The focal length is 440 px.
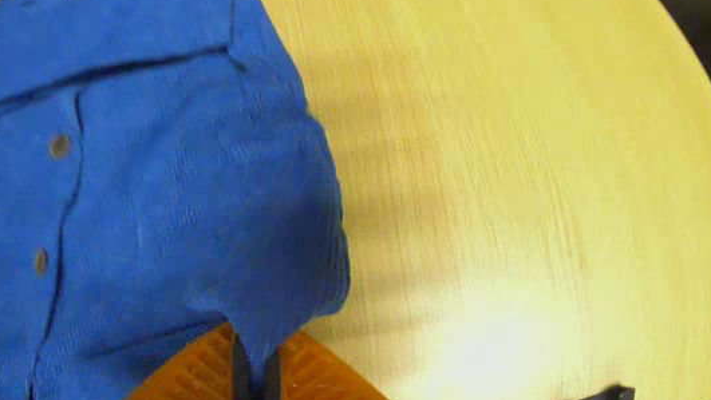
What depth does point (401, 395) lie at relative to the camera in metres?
0.230

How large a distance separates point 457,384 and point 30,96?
41.4cm

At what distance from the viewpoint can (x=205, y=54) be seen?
29.0 cm

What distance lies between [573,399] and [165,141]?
340 millimetres

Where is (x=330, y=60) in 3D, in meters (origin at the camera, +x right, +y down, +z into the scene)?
(-0.015, -0.114, 0.298)

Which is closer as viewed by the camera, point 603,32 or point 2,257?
point 2,257

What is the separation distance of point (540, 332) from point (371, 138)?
0.177 m

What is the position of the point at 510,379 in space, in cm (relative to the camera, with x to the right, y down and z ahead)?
(10.0, 12.2, 23.1)

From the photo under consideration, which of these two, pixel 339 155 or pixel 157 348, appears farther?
pixel 339 155

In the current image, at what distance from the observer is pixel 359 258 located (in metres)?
0.255

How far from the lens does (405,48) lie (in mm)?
299

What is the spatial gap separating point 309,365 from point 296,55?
25.5 centimetres

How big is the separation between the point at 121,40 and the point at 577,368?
1.403 ft

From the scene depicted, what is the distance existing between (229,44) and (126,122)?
0.102 m

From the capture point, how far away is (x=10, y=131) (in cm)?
28.0

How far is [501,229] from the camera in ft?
0.845

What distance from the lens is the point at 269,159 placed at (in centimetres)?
26.3

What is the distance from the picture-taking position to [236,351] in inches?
4.78

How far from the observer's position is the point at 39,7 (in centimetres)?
34.1

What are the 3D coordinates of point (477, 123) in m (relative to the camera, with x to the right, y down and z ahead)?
(0.084, -0.056, 0.279)

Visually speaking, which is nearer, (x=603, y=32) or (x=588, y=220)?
(x=588, y=220)
